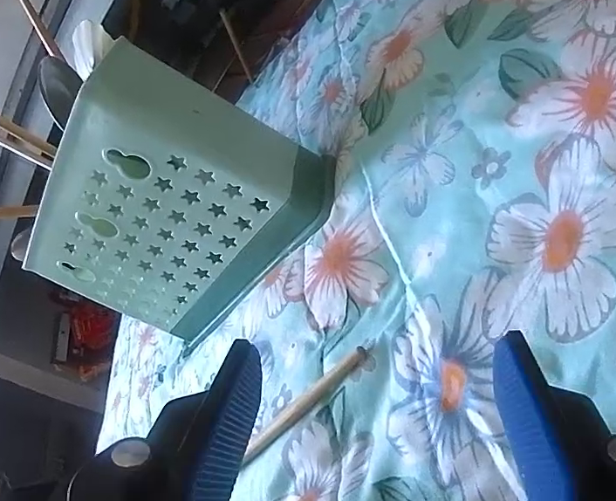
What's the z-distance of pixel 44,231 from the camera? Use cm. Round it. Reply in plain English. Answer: 31 cm.
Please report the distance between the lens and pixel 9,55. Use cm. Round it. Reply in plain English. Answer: Roughly 41 cm.
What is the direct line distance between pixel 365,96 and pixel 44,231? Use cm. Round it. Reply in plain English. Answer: approx 21 cm
